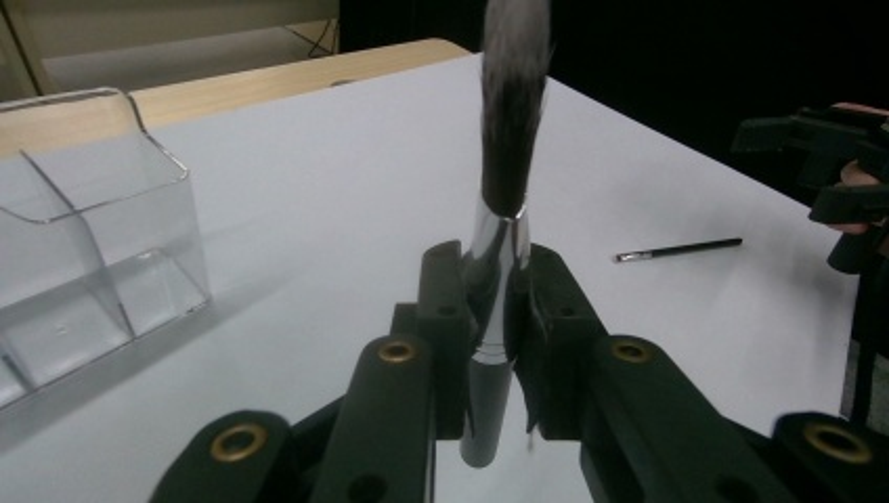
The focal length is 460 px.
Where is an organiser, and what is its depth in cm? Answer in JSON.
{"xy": [103, 271], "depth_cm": 19.1}
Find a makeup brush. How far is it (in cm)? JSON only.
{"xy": [508, 103], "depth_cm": 6.3}
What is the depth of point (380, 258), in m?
0.307
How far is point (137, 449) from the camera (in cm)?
19.3
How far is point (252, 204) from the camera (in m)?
0.317
